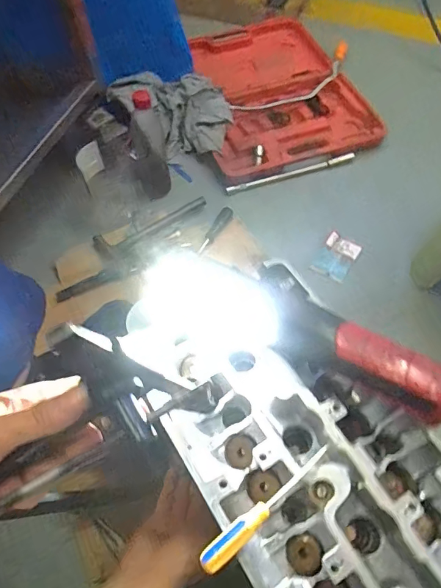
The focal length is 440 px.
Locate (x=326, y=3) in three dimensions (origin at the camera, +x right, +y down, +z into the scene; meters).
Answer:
(0.321, -0.871, 1.348)

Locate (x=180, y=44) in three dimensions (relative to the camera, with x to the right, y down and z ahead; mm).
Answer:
(-106, -660, 1189)

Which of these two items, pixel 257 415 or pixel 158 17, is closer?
pixel 257 415

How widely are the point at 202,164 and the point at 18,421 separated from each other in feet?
2.754

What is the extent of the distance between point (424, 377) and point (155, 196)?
2.564 ft

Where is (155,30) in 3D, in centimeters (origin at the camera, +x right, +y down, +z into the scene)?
(-16.9, -68.4, 117.1)

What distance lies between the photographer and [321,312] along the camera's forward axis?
444 millimetres

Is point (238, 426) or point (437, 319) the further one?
point (437, 319)

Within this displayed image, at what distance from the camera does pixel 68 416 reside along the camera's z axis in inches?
10.08

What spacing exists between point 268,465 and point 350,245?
0.633m

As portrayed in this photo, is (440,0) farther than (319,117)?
Yes

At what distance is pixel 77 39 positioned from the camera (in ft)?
3.129

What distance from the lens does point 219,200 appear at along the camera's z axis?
961 millimetres

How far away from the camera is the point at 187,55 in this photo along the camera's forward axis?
121.1 centimetres

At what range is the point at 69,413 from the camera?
0.840ft

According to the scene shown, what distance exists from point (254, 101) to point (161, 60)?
30.2cm

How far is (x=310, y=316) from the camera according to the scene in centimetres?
44.7

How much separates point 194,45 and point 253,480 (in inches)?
47.02

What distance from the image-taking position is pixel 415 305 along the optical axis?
840 millimetres

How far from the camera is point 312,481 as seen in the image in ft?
1.152

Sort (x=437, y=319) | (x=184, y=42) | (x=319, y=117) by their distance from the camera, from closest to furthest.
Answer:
(x=437, y=319)
(x=319, y=117)
(x=184, y=42)

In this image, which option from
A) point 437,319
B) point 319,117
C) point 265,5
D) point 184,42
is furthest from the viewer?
point 265,5

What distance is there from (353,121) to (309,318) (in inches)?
31.37
